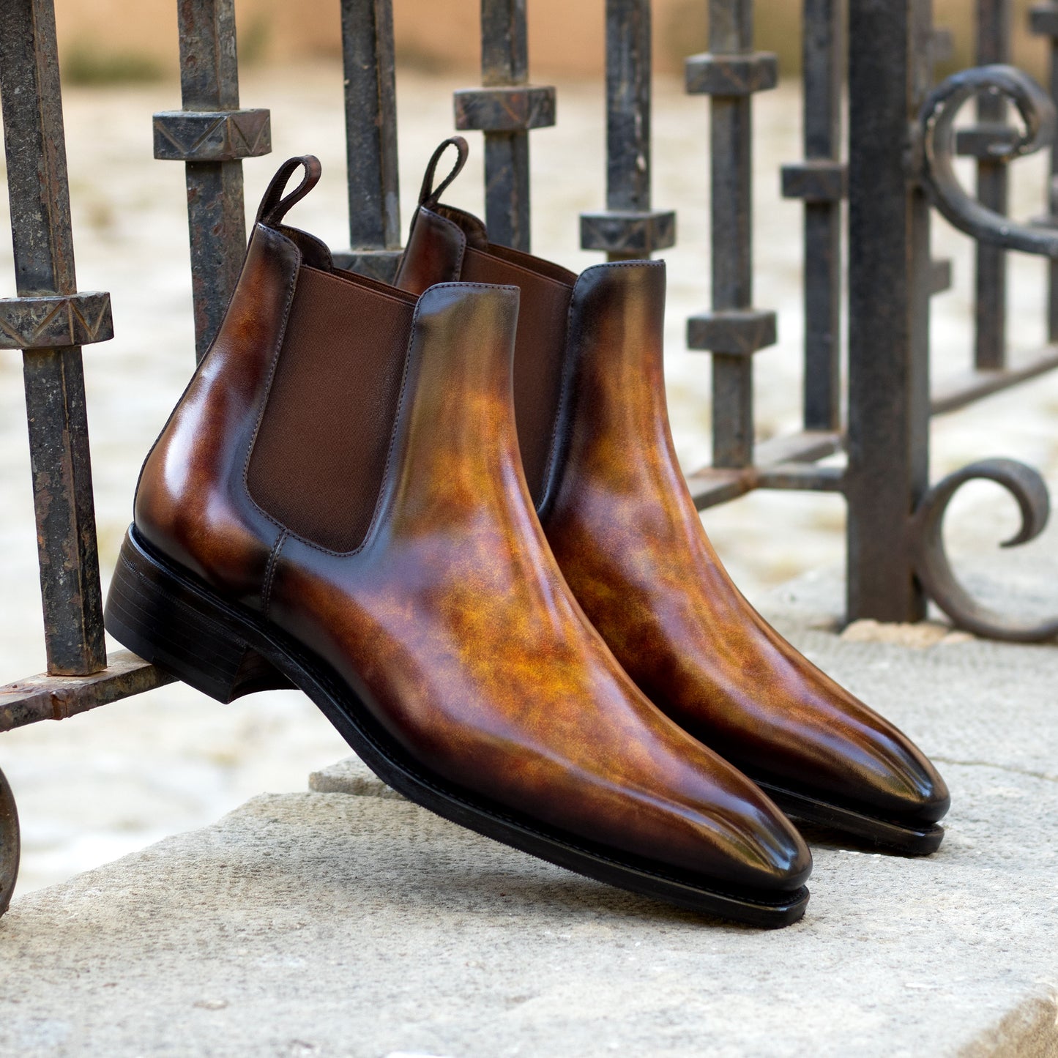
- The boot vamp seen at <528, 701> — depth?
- In camera coordinates, the boot vamp seen at <528, 701> has a depth of 0.848 meters.
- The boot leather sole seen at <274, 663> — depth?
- In camera coordinates, the boot leather sole seen at <274, 663> has a depth of 0.896 meters.
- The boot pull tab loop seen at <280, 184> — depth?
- In camera coordinates, the boot pull tab loop seen at <280, 184> has a depth of 0.913 meters.
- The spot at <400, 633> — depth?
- In camera coordinates, the spot at <400, 633> has a depth of 0.860 meters.
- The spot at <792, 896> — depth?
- In camera coordinates, the spot at <792, 896> has a depth of 0.859 meters.
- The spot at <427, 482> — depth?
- In camera coordinates, the spot at <427, 482> has a depth of 0.868 meters.
